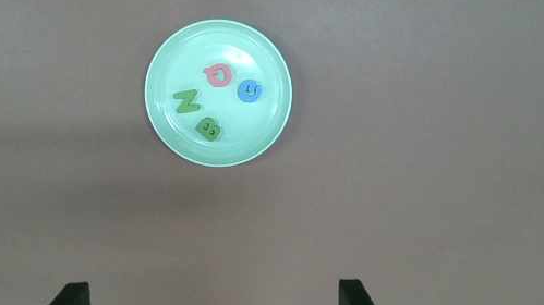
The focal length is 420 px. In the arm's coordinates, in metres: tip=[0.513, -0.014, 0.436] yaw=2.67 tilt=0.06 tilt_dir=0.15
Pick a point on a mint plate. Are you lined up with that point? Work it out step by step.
Mint plate: at (255, 136)
Where the gripper would land: (246, 130)
Error right in the picture: about 0.013 m
Error up in the picture: about -0.008 m
Picture right, in the arm's axes = (cos(yaw), sin(yaw)) = (cos(2.67), sin(2.67)) = (-0.891, 0.454)
Picture up, in the arm's axes = (-sin(yaw), cos(yaw)) = (-0.454, -0.891)
Move = error right * picture right + error up * picture up = 0.013 * (-0.891, 0.454) + (-0.008) * (-0.454, -0.891) = (-0.008, 0.013) m
Target = tip + move = (0.513, -0.014) + (-0.008, 0.013) = (0.505, -0.001) m
Length of the move = sqrt((-0.008)^2 + 0.013^2) = 0.015 m
Lined up (within 0.02 m)? 0.015 < 0.02, so yes
